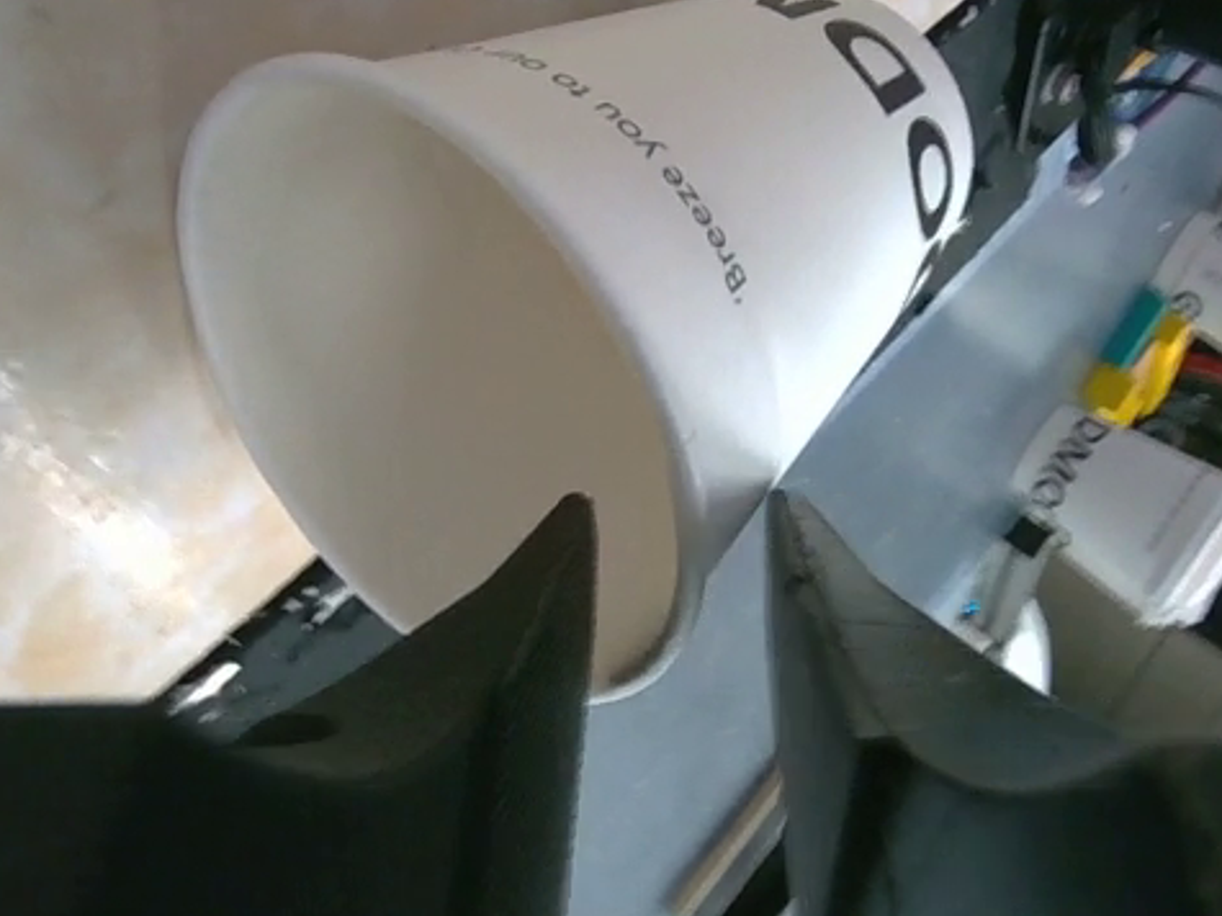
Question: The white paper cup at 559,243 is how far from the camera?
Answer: Approximately 11.0 centimetres

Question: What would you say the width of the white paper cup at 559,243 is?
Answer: Approximately 7.7 centimetres

